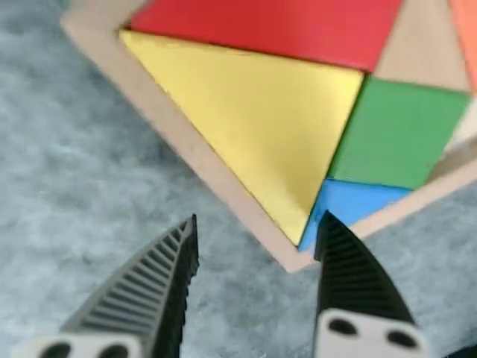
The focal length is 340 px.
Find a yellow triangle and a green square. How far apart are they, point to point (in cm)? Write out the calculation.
Yellow triangle: at (270, 113), depth ≈ 10.5 cm
Green square: at (401, 123), depth ≈ 10.8 cm
Offset in the image plane ≈ 4.2 cm
Depth offset = 10.8 − 10.5 = 0.3 cm
Total distance = √(offset in the image plane² + depth offset²) = √(4.2² + 0.3²) = 4.2 cm
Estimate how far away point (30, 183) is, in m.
0.119
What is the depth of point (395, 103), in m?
0.104
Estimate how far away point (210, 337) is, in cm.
17.7
